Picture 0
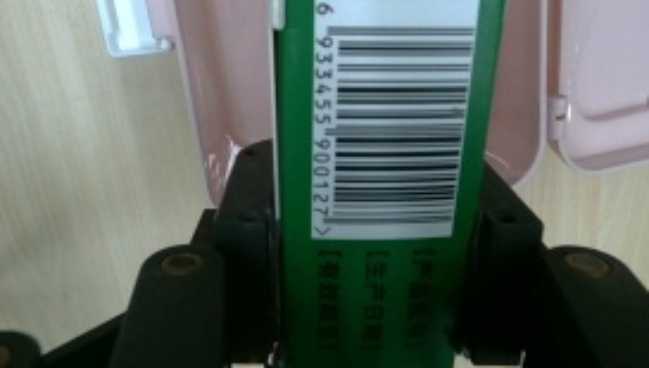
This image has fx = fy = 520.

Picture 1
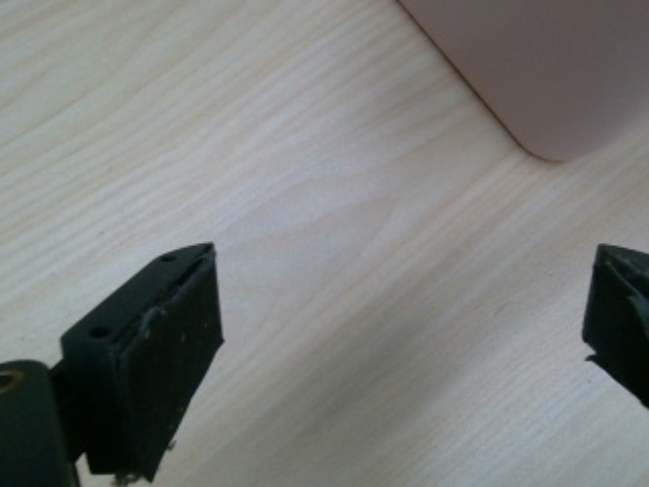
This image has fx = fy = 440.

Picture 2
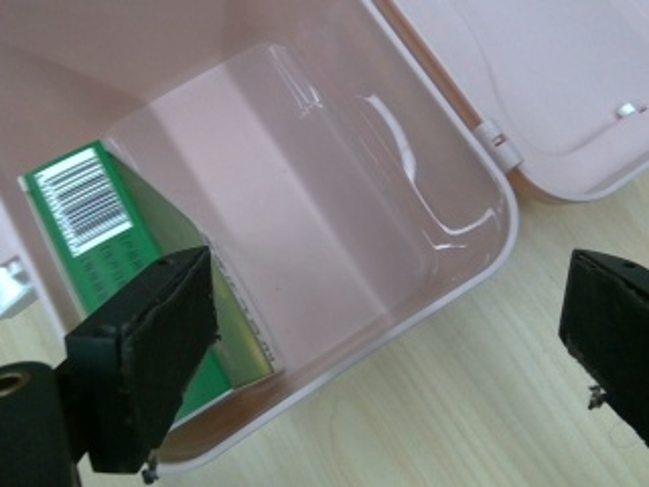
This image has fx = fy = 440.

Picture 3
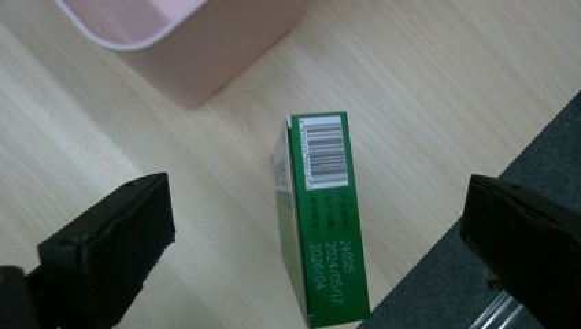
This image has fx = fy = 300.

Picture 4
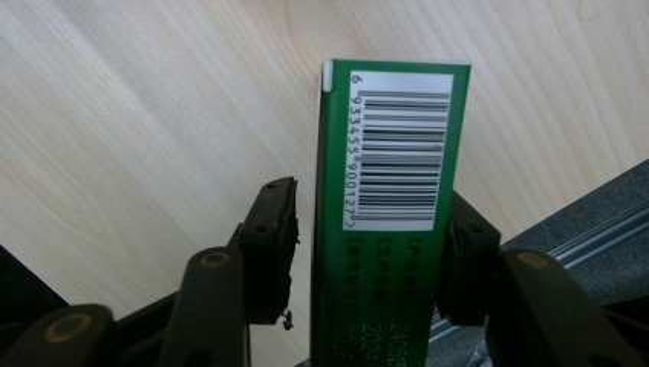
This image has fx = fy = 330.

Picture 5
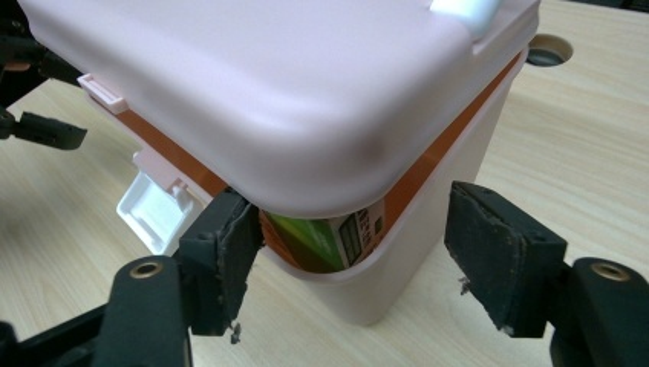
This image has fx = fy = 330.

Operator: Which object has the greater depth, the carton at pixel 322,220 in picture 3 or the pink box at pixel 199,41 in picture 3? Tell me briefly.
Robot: The pink box, it's more distant.
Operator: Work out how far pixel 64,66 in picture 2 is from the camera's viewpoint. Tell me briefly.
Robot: Approximately 0.243 m.
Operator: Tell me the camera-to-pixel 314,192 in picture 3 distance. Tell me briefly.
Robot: It's about 0.128 m away.
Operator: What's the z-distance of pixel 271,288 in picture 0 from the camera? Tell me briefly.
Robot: Around 0.081 m.
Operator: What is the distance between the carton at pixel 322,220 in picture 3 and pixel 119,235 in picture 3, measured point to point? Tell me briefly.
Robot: 0.081 m or so.
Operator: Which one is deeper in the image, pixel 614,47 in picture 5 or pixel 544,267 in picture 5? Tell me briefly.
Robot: Pixel 614,47 in picture 5 is the farther one.
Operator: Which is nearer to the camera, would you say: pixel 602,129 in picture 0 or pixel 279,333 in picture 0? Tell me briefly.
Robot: It looks like pixel 279,333 in picture 0 is nearer.
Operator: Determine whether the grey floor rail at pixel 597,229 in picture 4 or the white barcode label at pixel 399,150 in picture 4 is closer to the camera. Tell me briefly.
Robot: Should be the white barcode label.
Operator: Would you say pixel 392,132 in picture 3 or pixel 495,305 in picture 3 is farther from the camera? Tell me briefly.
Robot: Pixel 495,305 in picture 3, it's more distant.
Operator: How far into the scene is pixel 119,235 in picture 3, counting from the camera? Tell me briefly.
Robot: About 0.064 m from the camera.
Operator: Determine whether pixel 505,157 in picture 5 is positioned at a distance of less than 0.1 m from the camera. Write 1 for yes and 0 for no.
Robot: 0
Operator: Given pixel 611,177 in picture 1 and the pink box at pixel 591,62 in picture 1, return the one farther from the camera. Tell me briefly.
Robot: Pixel 611,177 in picture 1 is further.
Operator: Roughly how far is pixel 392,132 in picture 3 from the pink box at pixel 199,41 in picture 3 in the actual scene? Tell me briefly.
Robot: approx 0.191 m
